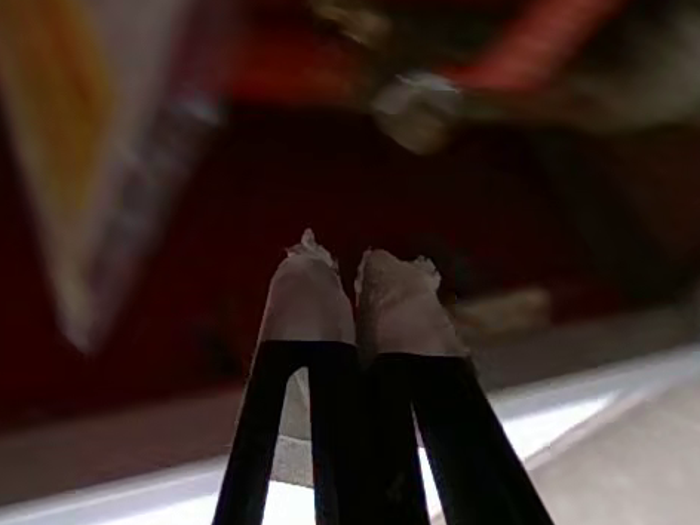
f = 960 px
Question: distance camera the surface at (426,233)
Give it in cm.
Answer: 35.8 centimetres.

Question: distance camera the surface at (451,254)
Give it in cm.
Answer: 35.9 centimetres.

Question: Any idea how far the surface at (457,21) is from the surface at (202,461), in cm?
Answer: 13.1 centimetres.

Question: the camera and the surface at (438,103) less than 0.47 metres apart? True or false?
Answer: True.

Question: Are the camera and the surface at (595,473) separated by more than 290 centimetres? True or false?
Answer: False.

